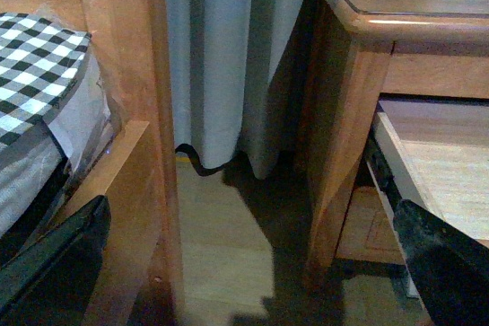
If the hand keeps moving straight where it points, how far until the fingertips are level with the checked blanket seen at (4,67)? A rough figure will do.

About 16 cm along the axis.

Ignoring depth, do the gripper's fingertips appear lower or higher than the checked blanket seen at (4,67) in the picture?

The gripper's fingertips are lower in the picture.

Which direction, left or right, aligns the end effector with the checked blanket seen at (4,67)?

I'd say left.

